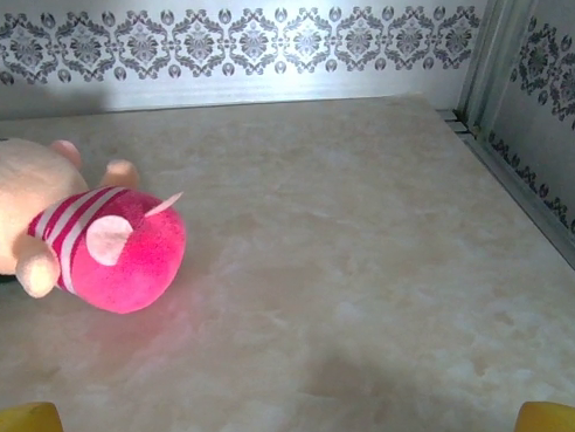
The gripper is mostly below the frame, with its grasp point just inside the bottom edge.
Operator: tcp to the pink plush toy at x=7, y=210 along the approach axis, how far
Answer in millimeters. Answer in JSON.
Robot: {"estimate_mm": 191}
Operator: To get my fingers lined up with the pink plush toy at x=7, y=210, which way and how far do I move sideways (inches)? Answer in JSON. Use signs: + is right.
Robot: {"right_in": -6.6}
